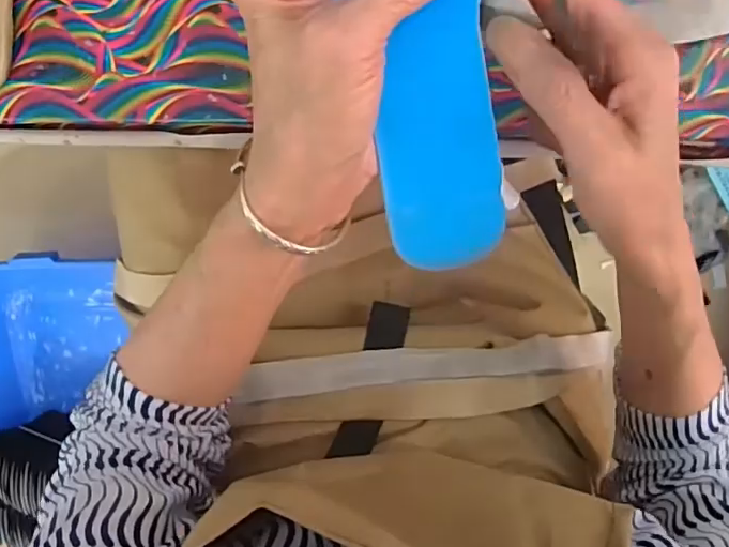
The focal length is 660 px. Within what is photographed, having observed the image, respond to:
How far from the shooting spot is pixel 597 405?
482 mm

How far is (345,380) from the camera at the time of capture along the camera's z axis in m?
0.431

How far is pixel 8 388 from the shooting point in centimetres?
108.9

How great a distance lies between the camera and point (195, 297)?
295 mm

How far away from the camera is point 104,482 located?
30.0cm

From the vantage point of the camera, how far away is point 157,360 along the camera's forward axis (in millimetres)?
320

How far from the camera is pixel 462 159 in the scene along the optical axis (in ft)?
0.837

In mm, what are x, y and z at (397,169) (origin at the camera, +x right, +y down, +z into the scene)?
(13, -41, 261)

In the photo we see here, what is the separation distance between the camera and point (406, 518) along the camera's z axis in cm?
30.1

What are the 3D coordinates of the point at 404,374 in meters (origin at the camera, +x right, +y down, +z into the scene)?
(0.027, 0.066, 0.428)

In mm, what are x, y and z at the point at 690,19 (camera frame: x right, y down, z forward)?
(169, -116, 283)

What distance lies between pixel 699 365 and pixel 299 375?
25.2 centimetres

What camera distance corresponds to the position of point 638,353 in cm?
33.7
